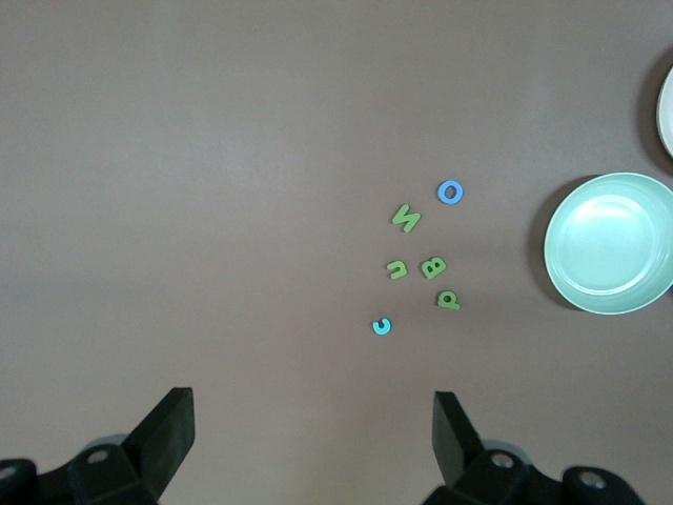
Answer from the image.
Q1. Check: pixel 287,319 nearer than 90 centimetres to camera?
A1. yep

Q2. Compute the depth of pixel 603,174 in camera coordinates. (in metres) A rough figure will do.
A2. 0.57 metres

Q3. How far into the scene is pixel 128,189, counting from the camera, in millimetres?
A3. 585 millimetres

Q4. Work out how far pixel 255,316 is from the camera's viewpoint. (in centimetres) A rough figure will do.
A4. 61 centimetres

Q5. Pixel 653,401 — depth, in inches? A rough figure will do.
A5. 24 inches

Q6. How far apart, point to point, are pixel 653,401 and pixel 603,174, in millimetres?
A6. 358 millimetres

